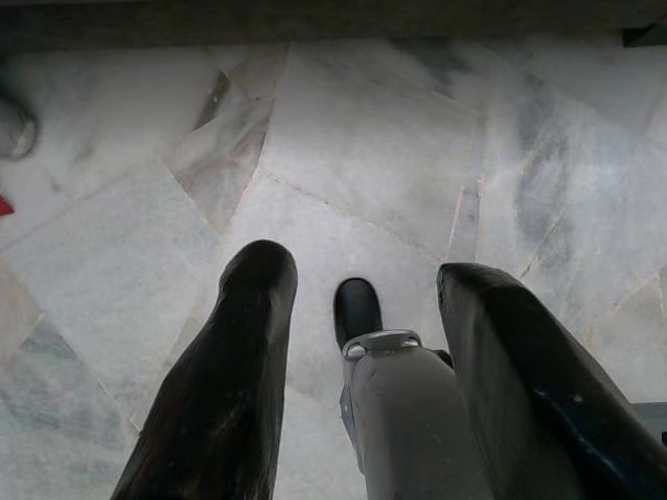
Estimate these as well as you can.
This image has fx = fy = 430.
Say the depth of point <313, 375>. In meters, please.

0.647

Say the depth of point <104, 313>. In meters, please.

0.659

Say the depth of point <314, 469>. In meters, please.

0.642

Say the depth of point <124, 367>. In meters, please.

0.655

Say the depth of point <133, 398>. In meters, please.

0.653

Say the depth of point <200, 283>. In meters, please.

0.657

